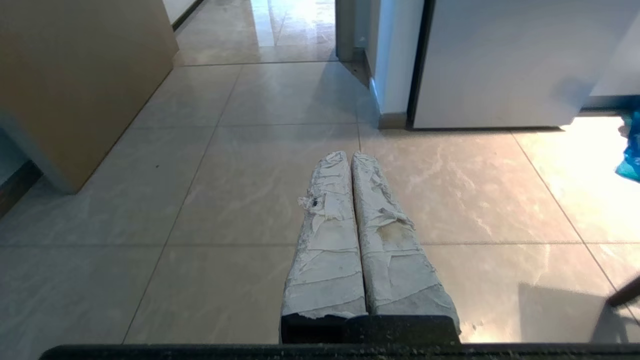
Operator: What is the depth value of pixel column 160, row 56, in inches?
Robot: Around 67.4 in.
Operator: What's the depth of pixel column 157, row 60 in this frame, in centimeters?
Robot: It's roughly 167.6 cm from the lens.
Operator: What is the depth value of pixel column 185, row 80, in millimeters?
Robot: Around 1735 mm.
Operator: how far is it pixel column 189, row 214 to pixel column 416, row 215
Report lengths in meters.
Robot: Close to 0.724 m.
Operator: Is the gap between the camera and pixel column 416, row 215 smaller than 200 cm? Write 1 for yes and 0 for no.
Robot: 1
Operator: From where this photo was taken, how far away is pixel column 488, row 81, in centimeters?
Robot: 115.1 cm or so.
